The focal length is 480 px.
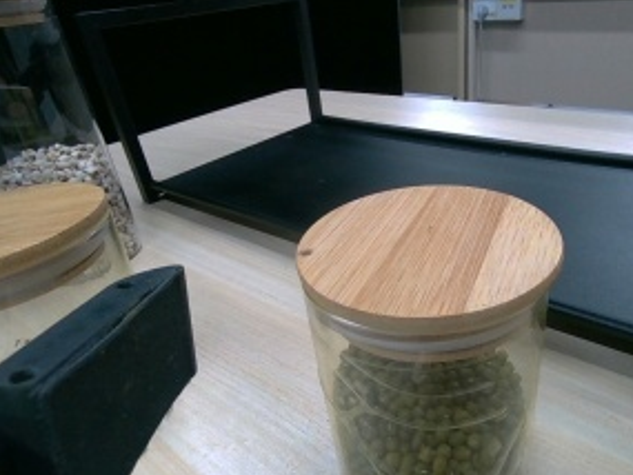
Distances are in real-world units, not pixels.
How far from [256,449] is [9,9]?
0.232 m

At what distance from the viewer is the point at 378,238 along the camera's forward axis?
12.4 centimetres

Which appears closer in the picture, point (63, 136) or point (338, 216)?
point (338, 216)

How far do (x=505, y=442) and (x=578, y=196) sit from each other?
242 millimetres

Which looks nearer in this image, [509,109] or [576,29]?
[509,109]

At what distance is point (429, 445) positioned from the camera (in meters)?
0.114

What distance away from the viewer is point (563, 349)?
19.7 centimetres

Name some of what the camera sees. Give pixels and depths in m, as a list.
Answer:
- wooden lid (429,349): 0.099 m

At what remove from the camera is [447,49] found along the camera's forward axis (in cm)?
207.0

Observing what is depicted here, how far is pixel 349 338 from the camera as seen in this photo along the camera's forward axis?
106 millimetres

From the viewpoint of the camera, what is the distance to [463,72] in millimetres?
2057

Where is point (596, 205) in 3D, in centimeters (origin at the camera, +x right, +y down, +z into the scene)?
(18.2, -2.1, 29.5)

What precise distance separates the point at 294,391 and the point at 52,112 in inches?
7.61

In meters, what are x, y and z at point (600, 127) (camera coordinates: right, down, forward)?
(0.283, -0.110, 0.451)

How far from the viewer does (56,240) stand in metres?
0.152

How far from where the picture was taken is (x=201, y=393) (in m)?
0.212

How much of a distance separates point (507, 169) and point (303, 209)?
0.162 metres

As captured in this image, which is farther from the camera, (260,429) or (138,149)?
(138,149)
